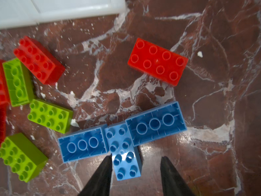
Is the studs-up blue brick seen at x=124, y=151 on the gripper's line, within 2cm? no
Quick check: fingertips to the studs-up blue brick seen at x=124, y=151, along the approach axis, how far? [centimeters] Leave out the unit. 3.4
